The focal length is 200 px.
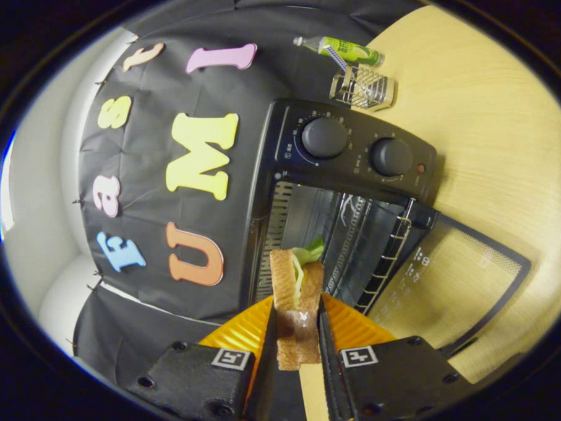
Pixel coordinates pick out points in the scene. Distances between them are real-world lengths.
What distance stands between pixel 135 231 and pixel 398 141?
1.04m

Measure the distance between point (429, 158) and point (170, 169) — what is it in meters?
0.81

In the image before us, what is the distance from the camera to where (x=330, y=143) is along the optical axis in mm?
151

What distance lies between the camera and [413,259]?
0.21 metres

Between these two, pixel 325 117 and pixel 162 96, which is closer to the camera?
pixel 325 117

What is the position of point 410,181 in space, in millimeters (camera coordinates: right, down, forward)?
(134, -36, 174)

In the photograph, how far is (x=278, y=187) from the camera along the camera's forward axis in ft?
0.57

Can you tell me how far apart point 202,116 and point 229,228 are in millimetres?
499

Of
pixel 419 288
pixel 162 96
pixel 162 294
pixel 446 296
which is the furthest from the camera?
pixel 162 294

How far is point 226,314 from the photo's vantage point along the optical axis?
82.7cm

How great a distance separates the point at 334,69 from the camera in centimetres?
53.0

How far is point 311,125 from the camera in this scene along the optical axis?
148mm

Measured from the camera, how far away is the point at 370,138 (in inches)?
6.26

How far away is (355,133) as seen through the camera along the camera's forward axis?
157 millimetres

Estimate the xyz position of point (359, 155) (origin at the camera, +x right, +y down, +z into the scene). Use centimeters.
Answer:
(7.0, -5.8, 16.3)

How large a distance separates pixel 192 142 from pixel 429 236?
0.77 m

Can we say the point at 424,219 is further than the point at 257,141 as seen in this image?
No
